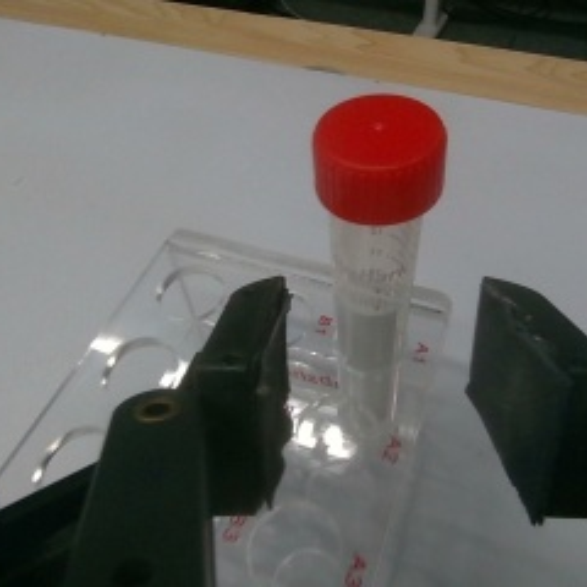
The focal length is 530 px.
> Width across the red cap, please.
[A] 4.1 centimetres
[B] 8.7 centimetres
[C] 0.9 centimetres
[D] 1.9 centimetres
D
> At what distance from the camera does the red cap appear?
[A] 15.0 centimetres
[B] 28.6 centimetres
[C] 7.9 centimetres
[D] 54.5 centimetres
C
